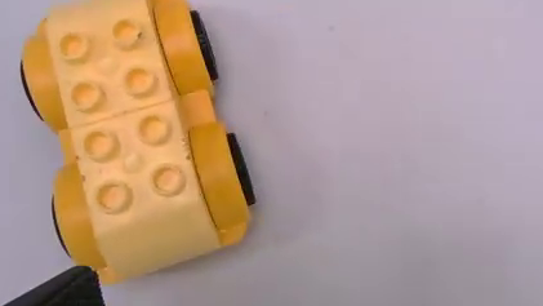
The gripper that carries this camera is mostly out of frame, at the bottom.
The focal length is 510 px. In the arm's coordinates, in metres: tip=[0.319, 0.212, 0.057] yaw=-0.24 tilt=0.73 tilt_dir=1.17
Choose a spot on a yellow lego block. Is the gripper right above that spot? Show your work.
Yellow lego block: at (154, 191)
Where the gripper would land: (309, 269)
Gap right in the picture ≈ -0.049 m
Gap up in the picture ≈ 0.024 m
Picture right, in the arm's axes = (cos(yaw), sin(yaw)) = (cos(-0.24), sin(-0.24)) = (0.971, -0.238)
Picture up, in the arm's axes = (-sin(yaw), cos(yaw)) = (0.238, 0.971)
Move = gap right · picture right + gap up · picture up = -0.049 · (0.971, -0.238) + 0.024 · (0.238, 0.971) = (-0.042, 0.035) m
Target = tip + move = (0.319, 0.212) + (-0.042, 0.035) = (0.277, 0.247) m
Length of the move = √((-0.042)² + 0.035²) = 0.055 m
Lined up (within 0.02 m)? 0.055 ≥ 0.02, so no
